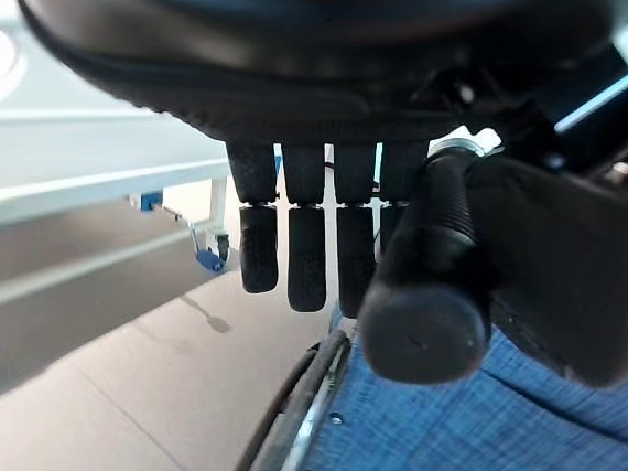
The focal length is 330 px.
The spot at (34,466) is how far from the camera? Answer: Roughly 53.3 centimeters.
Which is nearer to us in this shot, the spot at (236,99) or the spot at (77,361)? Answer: The spot at (236,99).
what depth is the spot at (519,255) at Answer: It's roughly 6.5 centimeters from the lens.
